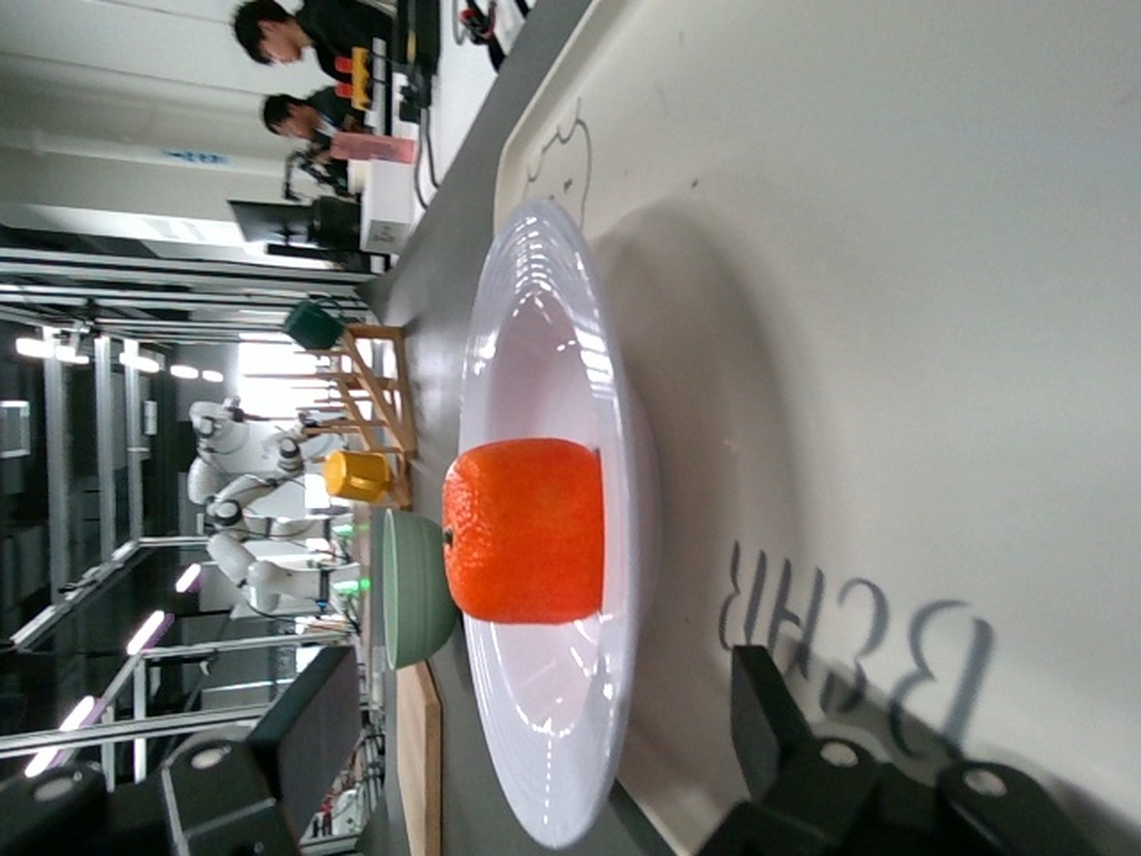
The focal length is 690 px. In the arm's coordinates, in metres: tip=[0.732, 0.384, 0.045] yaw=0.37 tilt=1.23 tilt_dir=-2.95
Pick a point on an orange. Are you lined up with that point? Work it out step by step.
Orange: at (528, 530)
Going straight down, the gripper lands at: (609, 672)
Offset right in the picture: about -0.053 m
Offset up in the picture: about 0.031 m
Picture right, in the arm's axes = (cos(yaw), sin(yaw)) = (cos(0.37), sin(0.37)) = (0.932, 0.362)
Picture up, in the arm's axes = (-sin(yaw), cos(yaw)) = (-0.362, 0.932)
Move = offset right * picture right + offset up * picture up = -0.053 * (0.932, 0.362) + 0.031 * (-0.362, 0.932) = (-0.061, 0.010) m
New position = tip + move = (0.732, 0.384) + (-0.061, 0.010) = (0.671, 0.394) m
Length of the move = sqrt((-0.061)^2 + 0.010^2) = 0.062 m
Lined up (within 0.02 m)? 0.062 >= 0.02, so no
